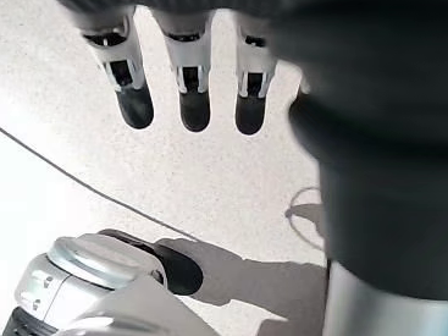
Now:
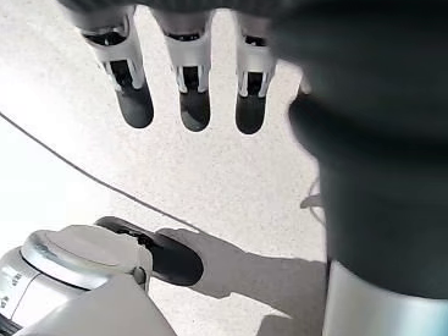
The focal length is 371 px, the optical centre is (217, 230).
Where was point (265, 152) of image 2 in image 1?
[257, 160]
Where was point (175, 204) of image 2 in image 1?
[172, 215]
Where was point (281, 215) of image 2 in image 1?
[275, 221]
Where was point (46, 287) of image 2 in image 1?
[77, 288]
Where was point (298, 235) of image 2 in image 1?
[293, 239]
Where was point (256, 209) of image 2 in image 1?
[252, 216]
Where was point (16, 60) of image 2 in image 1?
[10, 80]
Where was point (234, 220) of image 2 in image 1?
[231, 227]
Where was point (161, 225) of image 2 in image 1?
[160, 235]
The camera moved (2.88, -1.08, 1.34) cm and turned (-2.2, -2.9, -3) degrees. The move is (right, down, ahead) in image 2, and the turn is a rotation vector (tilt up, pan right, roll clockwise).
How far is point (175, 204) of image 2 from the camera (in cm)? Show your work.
Match in image 1: (172, 215)
Lens distortion: small
Without the rotation = (172, 215) rotated by (2.2, 2.9, 3) degrees = (192, 199)
Disparity in x = 192 - 175 = 17 px
Pixels from centre = 192 - 217 = -25 px
Depth = (focal length * move right - pixels from centre * move ahead) / disparity = (371 * 2.88 - (-25) * 1.34) / 17 = (1068.48 - (-33.5)) / 17 = 1101.98 / 17 = 64.8 cm
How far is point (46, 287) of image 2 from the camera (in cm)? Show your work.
Match in image 1: (77, 288)
Lens distortion: small
Without the rotation = (77, 288) rotated by (2.2, 2.9, 3) degrees = (96, 266)
Disparity in x = 96 - 46 = 50 px
Pixels from centre = 96 - 217 = -121 px
Depth = (focal length * move right - pixels from centre * move ahead) / disparity = (371 * 2.88 - (-121) * 1.34) / 50 = (1068.48 - (-162.14)) / 50 = 1230.62 / 50 = 24.6 cm
